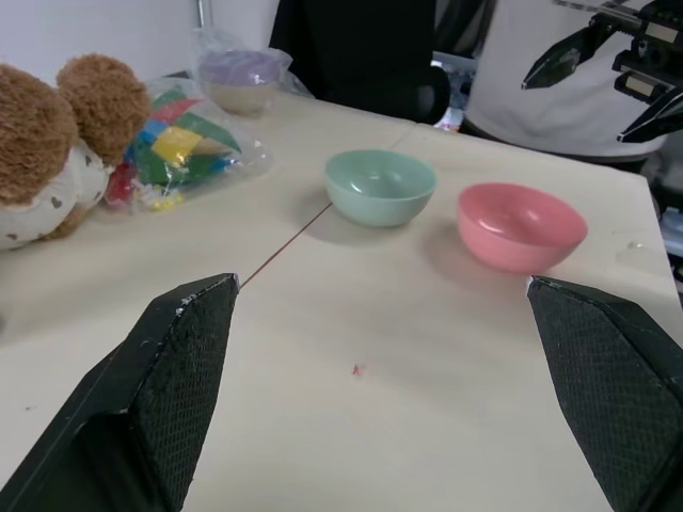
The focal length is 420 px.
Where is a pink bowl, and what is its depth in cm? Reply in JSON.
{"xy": [518, 228], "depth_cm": 46.8}
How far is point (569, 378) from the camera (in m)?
0.085
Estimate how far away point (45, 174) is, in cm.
31.3
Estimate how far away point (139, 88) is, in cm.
37.0
